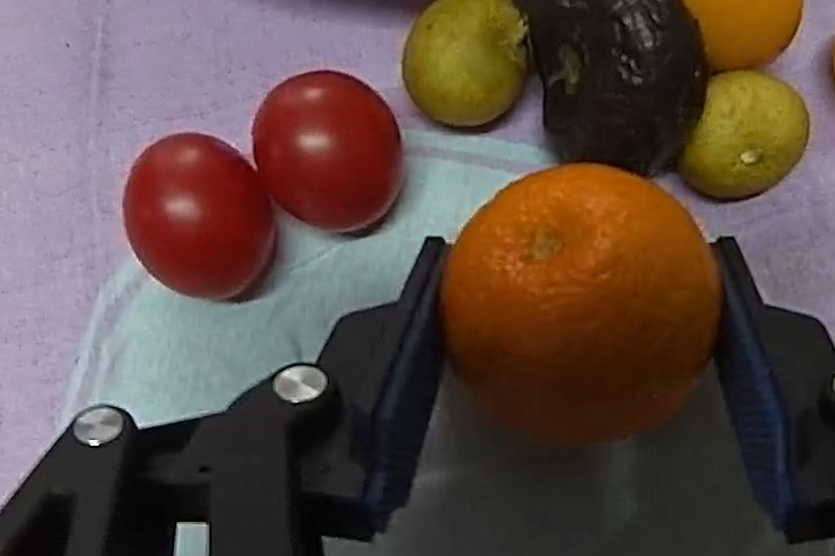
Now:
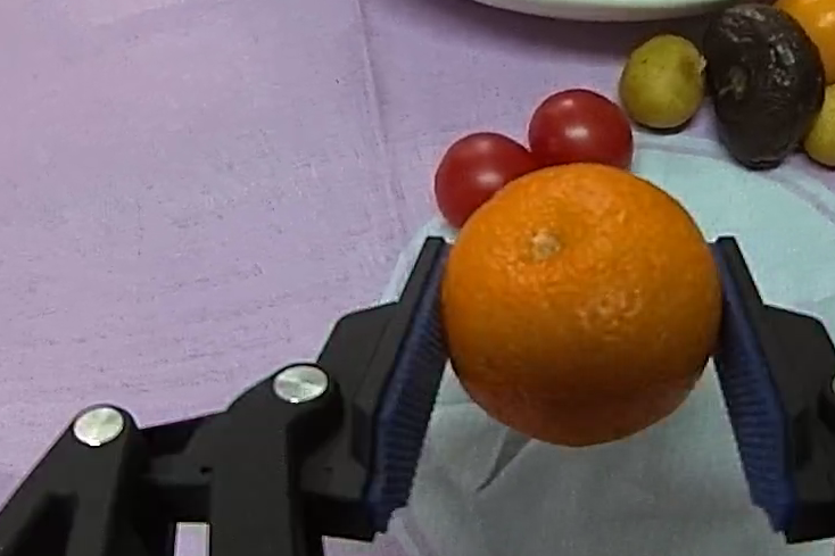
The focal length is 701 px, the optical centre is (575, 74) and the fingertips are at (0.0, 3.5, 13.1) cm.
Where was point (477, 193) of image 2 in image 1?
[168, 221]
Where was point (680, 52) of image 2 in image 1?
[485, 15]
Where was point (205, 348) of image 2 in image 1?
out of view
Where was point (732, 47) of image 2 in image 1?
[560, 14]
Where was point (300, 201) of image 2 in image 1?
[6, 209]
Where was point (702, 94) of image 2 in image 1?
[523, 76]
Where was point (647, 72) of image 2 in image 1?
[432, 42]
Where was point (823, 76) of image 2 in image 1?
[703, 66]
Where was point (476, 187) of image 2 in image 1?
[167, 212]
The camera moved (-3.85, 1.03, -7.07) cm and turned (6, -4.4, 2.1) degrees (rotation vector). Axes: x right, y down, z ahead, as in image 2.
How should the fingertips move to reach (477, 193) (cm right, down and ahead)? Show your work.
Match in image 1: (168, 221)
Lens distortion: too large to triangulate
Estimated depth ≈ 17.8 cm
Right of the camera = (x - centre x) × depth / focal length = (477 - 575) × 17.8 / 701 = -2.5 cm
Down from the camera = (y - centre y) × depth / focal length = (193 - 74) × 17.8 / 701 = 3.0 cm
From the fingertips = (right, down, depth) - fingertips = (-2.5, 3.0, 17.8) - (0.0, 3.5, 13.1) = (-2.5, -0.5, 4.7) cm
Between the fingers? no
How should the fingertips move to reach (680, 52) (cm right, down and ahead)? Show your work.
Match in image 1: (485, 15)
Lens distortion: small
Without the rotation = (485, 15) rotated by (-6, 4.4, -2.1) degrees = (539, 91)
Disparity in x = 539 - 680 = -141 px
Pixels from centre = 539 - 575 = -36 px
Depth = (focal length × move right - pixels from centre × move ahead) / disparity = (701 × (-3.85) - (-36) × (-7.07)) / (-141) = (-2698.85 - 254.52) / (-141) = -2953.37 / (-141) = 20.9 cm
Right of the camera = (x - centre x) × depth / focal length = (680 - 575) × 20.9 / 701 = 3.1 cm
Down from the camera = (y - centre y) × depth / focal length = (52 - 74) × 20.9 / 701 = -0.7 cm
From the fingertips = (right, down, depth) - fingertips = (3.1, -0.7, 20.9) - (0.0, 3.5, 13.1) = (3.1, -4.2, 7.8) cm
Between the fingers? no
